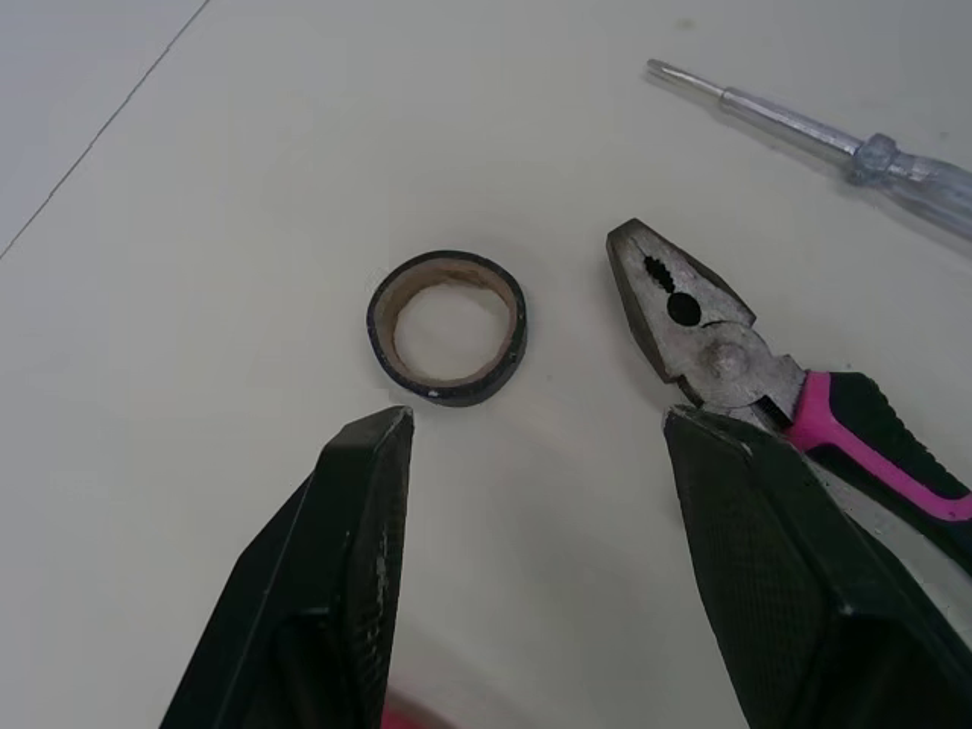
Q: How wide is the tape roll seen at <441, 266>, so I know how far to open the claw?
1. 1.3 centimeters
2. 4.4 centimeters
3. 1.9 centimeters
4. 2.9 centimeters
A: 2
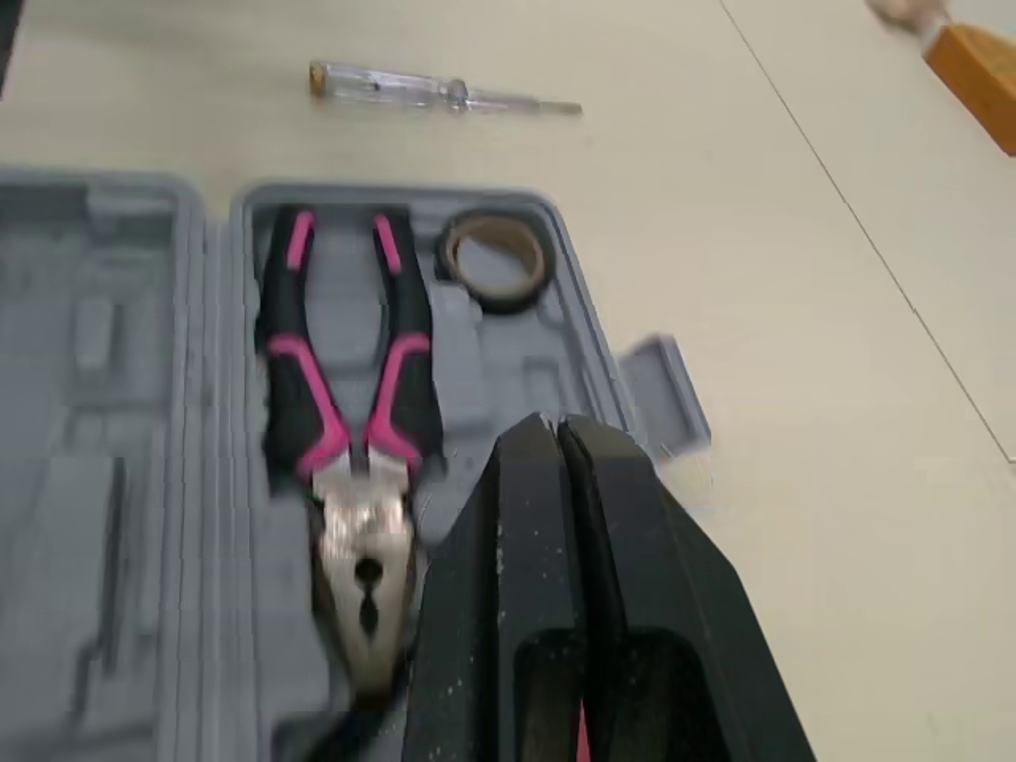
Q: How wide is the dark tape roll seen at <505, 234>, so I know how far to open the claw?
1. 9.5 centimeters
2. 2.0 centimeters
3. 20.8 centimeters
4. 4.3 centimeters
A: 4
